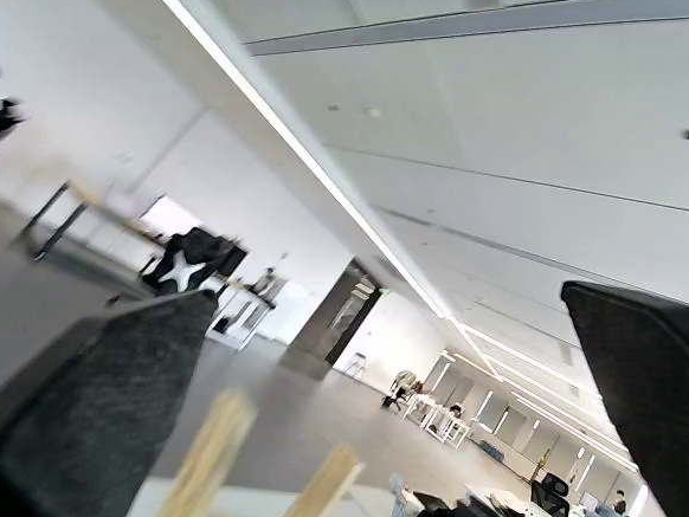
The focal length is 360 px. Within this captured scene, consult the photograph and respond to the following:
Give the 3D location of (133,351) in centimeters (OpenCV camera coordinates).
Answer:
(-3.8, 1.7, 6.8)

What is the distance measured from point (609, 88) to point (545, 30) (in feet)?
1.193

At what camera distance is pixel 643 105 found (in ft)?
4.743

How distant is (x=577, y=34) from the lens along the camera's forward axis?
1.406 metres

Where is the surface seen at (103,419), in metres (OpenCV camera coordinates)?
(-0.039, 0.026, 0.060)

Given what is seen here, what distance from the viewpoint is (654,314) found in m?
0.061

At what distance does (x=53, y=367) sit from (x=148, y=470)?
30mm

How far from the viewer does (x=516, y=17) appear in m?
1.494

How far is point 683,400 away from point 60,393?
96 millimetres

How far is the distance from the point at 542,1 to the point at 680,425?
1.825m

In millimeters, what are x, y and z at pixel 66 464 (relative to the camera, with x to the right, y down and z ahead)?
(-40, 30, 52)

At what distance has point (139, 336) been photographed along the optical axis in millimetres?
69

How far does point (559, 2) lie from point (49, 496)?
1853mm

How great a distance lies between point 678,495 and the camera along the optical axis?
0.052 meters

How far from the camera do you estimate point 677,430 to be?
54mm

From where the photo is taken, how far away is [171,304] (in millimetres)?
80

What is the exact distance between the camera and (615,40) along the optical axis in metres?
1.333

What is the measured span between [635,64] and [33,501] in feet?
6.274
